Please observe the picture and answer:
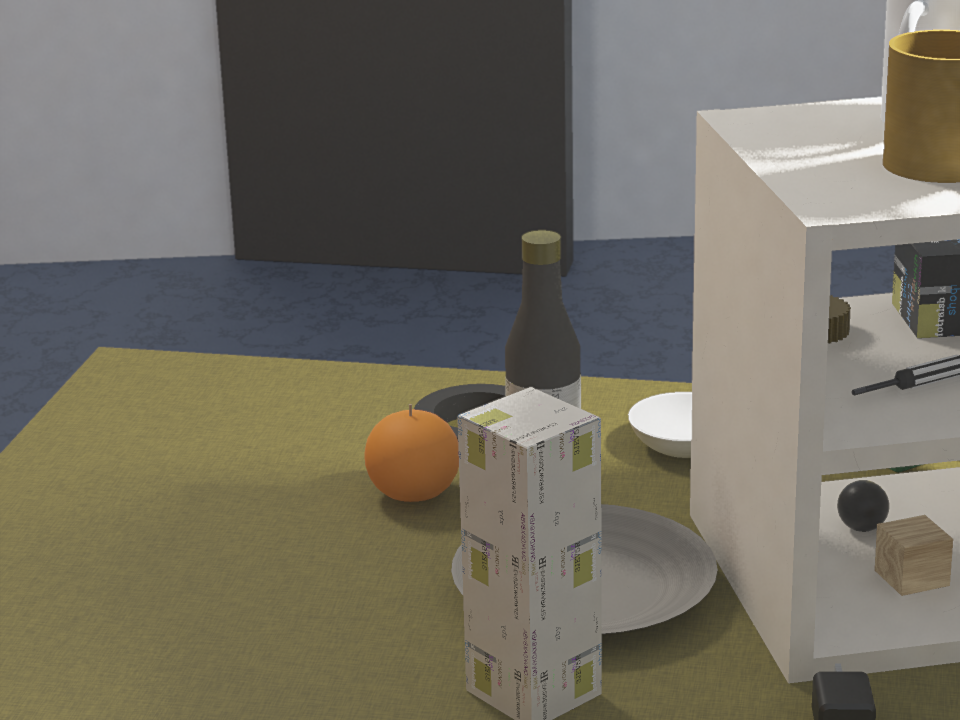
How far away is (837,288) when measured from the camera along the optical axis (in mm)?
4659

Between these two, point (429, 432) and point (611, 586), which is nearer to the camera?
point (611, 586)

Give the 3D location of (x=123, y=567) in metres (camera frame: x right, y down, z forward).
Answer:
(-0.278, 0.162, 1.648)

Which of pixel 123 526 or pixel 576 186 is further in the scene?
pixel 576 186

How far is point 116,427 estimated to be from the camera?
1.882 meters

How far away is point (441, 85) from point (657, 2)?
537mm

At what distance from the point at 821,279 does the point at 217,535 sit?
1.899ft

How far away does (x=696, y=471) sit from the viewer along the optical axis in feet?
5.479

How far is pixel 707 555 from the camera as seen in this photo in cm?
160.0

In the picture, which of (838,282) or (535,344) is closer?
(535,344)

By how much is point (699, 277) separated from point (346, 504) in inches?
13.98

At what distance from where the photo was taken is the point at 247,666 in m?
1.511

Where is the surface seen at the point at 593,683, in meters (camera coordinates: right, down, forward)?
(0.078, 0.223, 1.456)

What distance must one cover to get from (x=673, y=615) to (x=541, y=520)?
19.5 centimetres

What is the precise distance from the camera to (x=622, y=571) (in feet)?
5.298

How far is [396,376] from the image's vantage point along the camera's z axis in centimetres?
196.9

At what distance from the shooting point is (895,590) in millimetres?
1552

